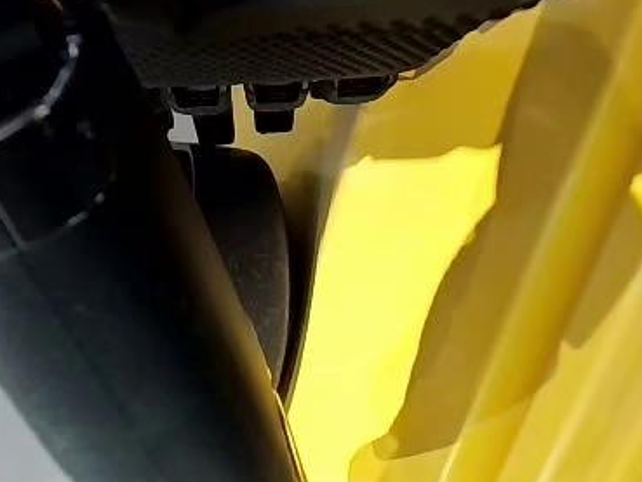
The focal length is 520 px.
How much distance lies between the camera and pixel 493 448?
107 millimetres

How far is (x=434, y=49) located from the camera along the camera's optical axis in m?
0.07

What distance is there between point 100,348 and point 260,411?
2.6 centimetres

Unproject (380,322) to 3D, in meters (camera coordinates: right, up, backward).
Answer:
(0.015, -0.022, -0.144)

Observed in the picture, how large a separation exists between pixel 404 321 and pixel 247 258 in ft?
0.19

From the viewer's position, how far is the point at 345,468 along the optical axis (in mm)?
150

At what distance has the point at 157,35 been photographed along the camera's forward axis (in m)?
0.06

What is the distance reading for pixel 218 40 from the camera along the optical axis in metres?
0.06

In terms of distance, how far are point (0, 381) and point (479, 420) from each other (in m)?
0.09

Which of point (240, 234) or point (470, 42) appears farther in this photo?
point (240, 234)

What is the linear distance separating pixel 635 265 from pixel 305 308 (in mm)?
103

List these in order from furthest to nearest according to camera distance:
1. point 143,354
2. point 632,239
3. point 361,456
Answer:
1. point 361,456
2. point 632,239
3. point 143,354

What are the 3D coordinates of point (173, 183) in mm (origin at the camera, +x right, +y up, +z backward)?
(-18, 7, -61)

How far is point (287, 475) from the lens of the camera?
0.266 feet

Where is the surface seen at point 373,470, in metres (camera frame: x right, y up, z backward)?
(0.013, -0.060, -0.137)

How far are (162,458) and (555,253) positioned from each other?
0.07 meters

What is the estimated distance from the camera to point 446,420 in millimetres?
115

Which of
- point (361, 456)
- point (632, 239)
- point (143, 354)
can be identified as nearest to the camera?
point (143, 354)

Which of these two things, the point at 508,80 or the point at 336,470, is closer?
the point at 508,80

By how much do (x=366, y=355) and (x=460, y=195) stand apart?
0.05 meters

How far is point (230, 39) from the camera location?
62mm

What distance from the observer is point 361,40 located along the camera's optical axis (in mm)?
65

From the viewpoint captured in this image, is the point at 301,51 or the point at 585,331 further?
the point at 585,331
